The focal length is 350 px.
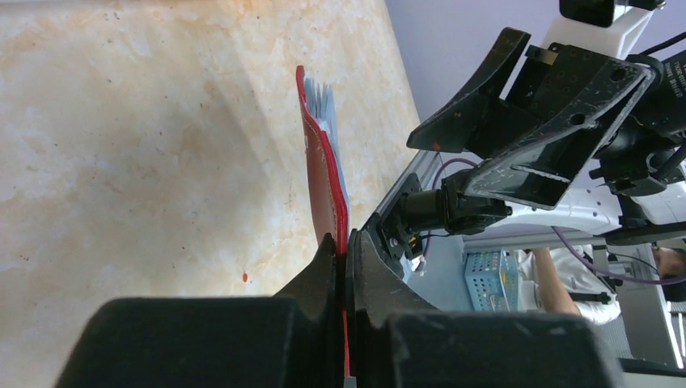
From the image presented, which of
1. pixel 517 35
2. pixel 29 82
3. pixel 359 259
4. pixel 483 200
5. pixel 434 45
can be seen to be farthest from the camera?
pixel 434 45

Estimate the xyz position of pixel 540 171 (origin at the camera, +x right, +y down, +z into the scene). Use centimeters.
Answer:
(12.7, -1.5, 23.0)

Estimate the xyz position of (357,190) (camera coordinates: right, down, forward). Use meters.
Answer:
(0.012, -0.005, 0.459)

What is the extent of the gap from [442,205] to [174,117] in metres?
0.376

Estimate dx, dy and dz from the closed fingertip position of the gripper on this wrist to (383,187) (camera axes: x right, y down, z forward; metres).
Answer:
(0.053, -0.029, 0.380)

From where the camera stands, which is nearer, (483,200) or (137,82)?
(137,82)

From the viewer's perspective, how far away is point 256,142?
30.9cm

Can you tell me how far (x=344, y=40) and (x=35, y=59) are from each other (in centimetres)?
38.0

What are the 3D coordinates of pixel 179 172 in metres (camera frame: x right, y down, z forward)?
(-0.117, -0.015, 0.240)

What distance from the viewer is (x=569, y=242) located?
2.488ft

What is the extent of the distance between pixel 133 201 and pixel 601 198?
0.564 metres

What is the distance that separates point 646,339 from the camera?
0.858m

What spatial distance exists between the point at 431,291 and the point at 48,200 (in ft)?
1.865

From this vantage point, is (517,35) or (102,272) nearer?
(102,272)

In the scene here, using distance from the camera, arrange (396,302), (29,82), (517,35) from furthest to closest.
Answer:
1. (517,35)
2. (29,82)
3. (396,302)

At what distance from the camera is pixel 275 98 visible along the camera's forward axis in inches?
13.44

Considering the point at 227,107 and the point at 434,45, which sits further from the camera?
the point at 434,45

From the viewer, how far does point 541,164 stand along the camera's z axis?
23.3 cm

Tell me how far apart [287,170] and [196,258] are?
12.9 cm

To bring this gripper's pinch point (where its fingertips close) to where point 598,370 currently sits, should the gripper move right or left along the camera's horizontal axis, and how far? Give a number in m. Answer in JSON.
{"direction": "right", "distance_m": 0.022}

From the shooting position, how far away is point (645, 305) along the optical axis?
85.7cm

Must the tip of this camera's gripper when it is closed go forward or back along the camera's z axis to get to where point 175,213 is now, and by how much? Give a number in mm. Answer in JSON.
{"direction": "forward", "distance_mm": 83}

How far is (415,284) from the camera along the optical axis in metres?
0.570

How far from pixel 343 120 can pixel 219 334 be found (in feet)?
1.425

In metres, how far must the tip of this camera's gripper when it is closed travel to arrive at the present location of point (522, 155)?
0.140

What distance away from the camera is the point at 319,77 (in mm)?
421

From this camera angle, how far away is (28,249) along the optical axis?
16.5 cm
